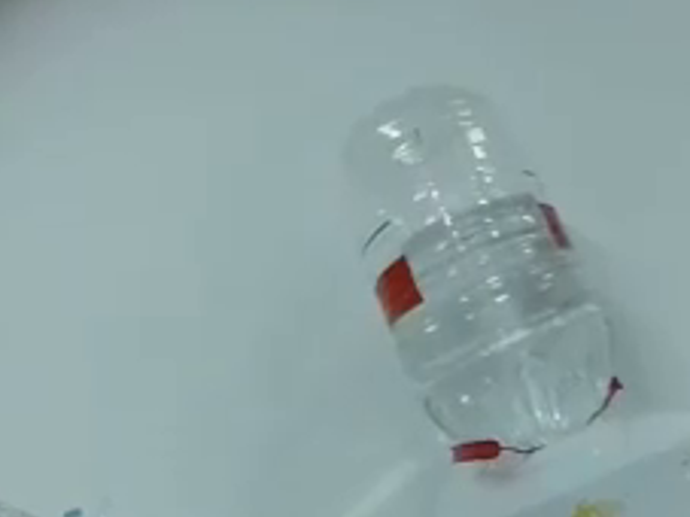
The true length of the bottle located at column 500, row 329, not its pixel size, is 41.3cm.
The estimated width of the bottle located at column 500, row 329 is 21.4cm.
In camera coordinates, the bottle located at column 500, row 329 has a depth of 45.5cm.
